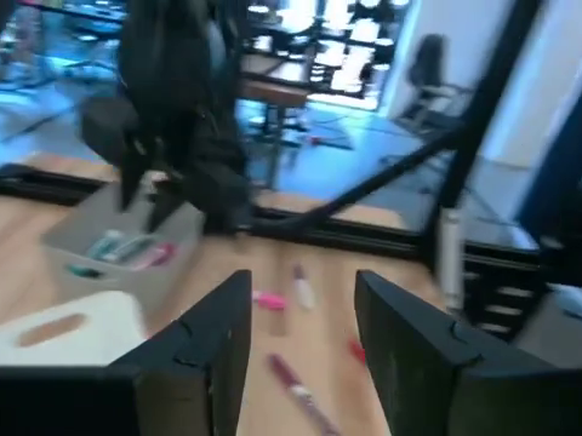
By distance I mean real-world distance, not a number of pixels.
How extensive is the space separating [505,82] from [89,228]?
1.923 feet

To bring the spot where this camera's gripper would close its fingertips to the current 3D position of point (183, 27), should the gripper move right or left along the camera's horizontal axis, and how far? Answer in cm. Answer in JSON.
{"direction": "left", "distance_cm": 8.3}

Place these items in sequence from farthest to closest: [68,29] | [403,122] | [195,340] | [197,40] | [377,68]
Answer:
[68,29], [403,122], [377,68], [197,40], [195,340]

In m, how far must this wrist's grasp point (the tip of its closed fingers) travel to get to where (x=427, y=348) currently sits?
0.04

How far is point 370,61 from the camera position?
6.611 ft

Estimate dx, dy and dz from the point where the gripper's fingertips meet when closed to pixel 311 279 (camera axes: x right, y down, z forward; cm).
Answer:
(2.4, 7.0, 46.9)

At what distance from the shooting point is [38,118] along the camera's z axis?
3.21 meters

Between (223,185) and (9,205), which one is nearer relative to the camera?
(223,185)

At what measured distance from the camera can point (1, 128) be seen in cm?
288.4

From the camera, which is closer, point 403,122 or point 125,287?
point 125,287

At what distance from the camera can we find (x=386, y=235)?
0.70 m

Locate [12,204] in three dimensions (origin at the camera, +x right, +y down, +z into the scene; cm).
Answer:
(-44.7, -2.2, 60.4)

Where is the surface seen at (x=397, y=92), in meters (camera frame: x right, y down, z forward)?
(0.984, -1.170, 3.722)

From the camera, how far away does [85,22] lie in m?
3.90

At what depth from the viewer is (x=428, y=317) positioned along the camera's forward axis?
0.08 metres

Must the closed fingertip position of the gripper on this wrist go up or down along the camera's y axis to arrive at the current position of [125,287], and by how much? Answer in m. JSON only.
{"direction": "down", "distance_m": 0.055}

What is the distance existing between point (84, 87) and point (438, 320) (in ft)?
15.70

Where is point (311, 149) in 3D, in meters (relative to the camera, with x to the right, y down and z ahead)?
(0.169, -0.594, 3.440)

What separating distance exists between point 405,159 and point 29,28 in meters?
4.39

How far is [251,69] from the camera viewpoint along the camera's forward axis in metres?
2.00

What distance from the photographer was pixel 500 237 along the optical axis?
2.62 meters

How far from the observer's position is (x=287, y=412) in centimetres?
38.3

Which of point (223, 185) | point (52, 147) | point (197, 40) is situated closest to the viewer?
point (197, 40)

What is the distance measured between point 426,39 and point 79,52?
11.233ft

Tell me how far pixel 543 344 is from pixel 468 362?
2.17m

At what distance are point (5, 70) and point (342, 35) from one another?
3246mm

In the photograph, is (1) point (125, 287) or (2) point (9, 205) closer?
(1) point (125, 287)
